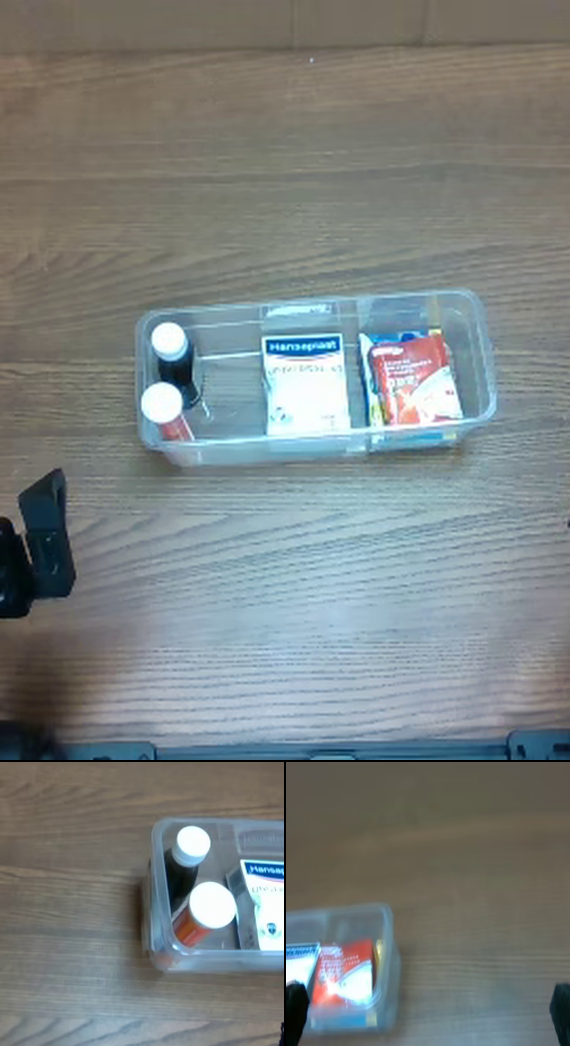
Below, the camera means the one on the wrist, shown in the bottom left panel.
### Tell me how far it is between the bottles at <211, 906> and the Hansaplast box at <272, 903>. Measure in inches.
Roughly 5.9 inches.

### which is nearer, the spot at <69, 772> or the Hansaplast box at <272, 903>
The Hansaplast box at <272, 903>.

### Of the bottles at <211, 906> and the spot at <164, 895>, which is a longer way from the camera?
The spot at <164, 895>.

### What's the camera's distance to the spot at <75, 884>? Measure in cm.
Roughly 40.4 centimeters.

